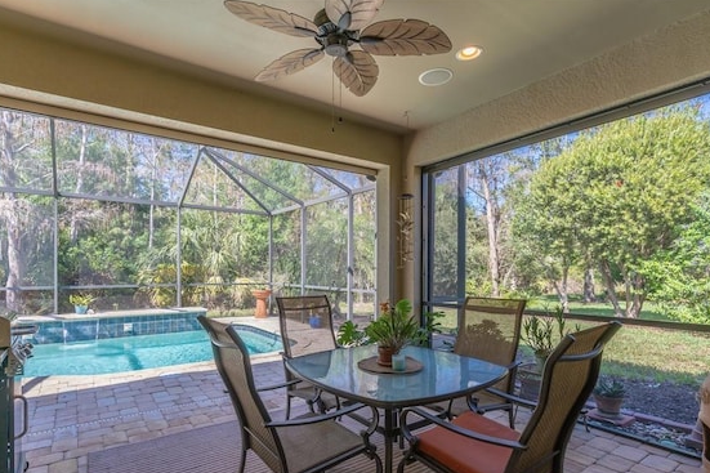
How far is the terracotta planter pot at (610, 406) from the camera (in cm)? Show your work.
Edge pixels: (593, 399), (623, 399)
Actual size ≈ 24.5 cm
Apparent size = 623 − 593 = 30 px
Focal length ≈ 370 px
Distance from the camera = focal length × actual size ÷ apparent size = 370 × 24.5 ÷ 30 = 302.2 cm
